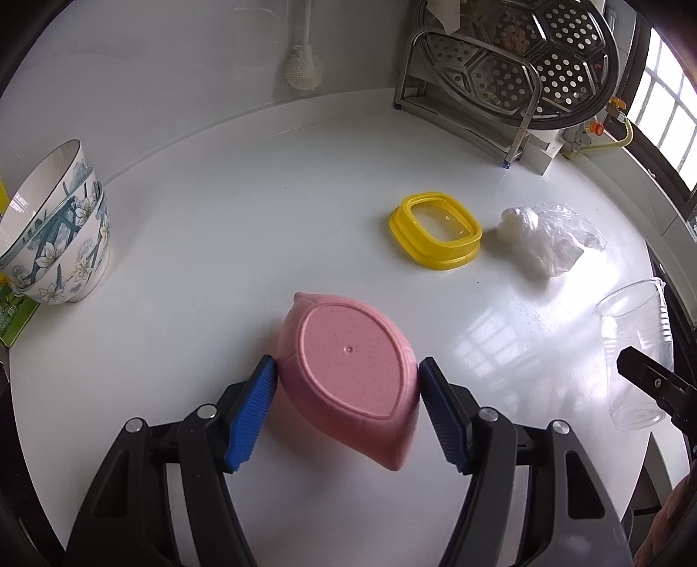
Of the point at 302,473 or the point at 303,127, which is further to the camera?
the point at 303,127

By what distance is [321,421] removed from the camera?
0.10 m

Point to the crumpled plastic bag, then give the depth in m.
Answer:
[545,242], 0.182 m

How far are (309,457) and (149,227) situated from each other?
0.23 m

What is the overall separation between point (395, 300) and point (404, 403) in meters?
0.08

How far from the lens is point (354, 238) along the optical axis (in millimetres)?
196

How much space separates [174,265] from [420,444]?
20.2 cm

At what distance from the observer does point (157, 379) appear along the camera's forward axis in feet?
0.41

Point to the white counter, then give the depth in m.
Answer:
[218,244], 0.182 m

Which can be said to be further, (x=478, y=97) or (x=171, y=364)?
(x=478, y=97)

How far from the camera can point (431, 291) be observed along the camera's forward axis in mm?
176

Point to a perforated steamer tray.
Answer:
[519,73]

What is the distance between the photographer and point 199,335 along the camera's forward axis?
0.14m

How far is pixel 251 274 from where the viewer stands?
17.1 cm

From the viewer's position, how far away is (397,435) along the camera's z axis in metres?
0.09

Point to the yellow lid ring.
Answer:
(436, 236)

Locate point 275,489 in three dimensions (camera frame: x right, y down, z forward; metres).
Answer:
(-0.036, 0.098, 0.104)

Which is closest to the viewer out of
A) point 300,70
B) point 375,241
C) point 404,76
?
point 375,241

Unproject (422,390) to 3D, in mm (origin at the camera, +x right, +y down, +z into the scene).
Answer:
(32, 42, 107)

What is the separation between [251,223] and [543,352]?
0.25 meters

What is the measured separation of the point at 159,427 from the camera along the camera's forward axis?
6.9 centimetres
